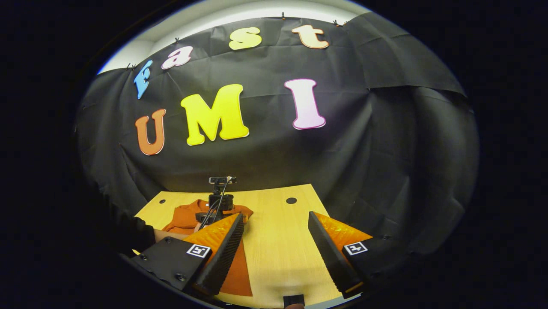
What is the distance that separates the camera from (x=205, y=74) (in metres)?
0.58

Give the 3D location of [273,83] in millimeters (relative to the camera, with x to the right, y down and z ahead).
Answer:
(-2, -448, 629)

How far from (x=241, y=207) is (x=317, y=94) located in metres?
0.76

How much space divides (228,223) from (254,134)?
60.6 centimetres

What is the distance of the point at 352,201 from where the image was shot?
0.80 meters

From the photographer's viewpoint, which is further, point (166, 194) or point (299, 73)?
point (166, 194)

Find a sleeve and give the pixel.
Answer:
[128, 234]

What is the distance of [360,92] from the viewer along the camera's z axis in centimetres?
63.7

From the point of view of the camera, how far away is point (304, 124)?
685mm

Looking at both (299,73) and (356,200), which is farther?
(356,200)

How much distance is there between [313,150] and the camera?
2.392ft

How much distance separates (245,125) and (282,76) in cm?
37.0

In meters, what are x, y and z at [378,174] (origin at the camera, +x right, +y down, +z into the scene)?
(0.608, 0.108, 0.634)

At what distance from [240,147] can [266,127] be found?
0.588ft

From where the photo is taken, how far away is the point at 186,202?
26.27 inches

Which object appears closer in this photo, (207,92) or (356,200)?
(207,92)

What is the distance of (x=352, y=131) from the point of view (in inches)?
27.73

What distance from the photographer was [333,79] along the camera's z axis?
2.057 feet
